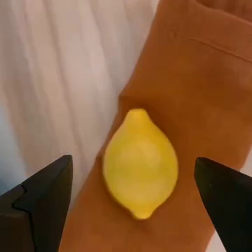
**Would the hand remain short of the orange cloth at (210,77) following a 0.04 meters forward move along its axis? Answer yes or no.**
No

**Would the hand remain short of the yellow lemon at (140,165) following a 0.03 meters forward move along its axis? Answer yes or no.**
No

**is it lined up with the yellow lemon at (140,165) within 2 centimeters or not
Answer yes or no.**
Yes

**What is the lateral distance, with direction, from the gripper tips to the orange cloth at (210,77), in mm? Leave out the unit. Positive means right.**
40

